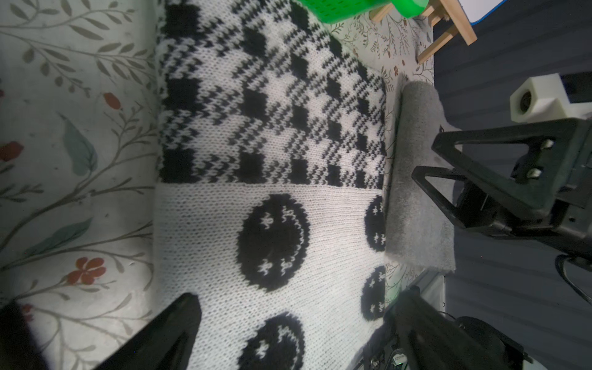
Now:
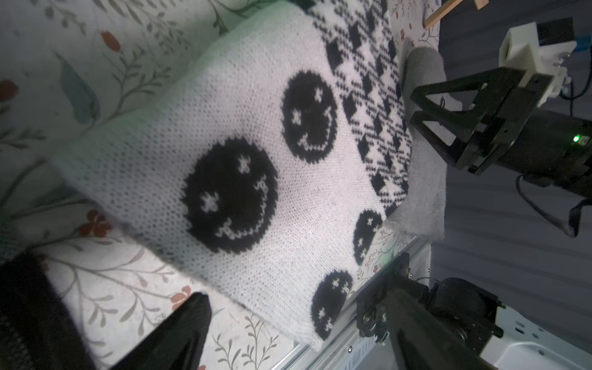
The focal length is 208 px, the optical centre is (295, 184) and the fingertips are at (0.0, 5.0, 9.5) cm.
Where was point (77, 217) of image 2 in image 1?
[67, 265]
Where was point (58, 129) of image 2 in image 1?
[56, 182]
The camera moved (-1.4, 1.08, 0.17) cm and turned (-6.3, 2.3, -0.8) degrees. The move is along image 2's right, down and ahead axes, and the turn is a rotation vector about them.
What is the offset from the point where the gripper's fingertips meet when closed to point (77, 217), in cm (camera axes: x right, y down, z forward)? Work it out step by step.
In image 1: (67, 265)
Lens distortion: small, but non-square pixels can throw off triangulation
Estimated depth: about 11.0 cm
Right of the camera = (x - centre x) * depth / focal length = (77 - 295) * 11.0 / 208 = -11.5 cm
Down from the camera = (y - centre y) * depth / focal length = (217 - 184) * 11.0 / 208 = 1.7 cm
From the fingertips = (right, down, depth) - fingertips = (-11.5, 1.7, 11.0) - (0.0, 5.0, 9.5) = (-11.5, -3.3, 1.5) cm
Between the fingers? no
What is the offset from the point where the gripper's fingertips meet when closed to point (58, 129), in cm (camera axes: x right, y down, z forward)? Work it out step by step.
In image 1: (56, 182)
Lens distortion: small, but non-square pixels can throw off triangulation
Estimated depth: about 10.3 cm
Right of the camera: about -11.8 cm
Down from the camera: about -2.5 cm
From the fingertips = (right, down, depth) - fingertips = (-11.8, -2.5, 10.3) - (0.0, 5.0, 9.5) = (-11.8, -7.5, 0.8) cm
Between the fingers? no
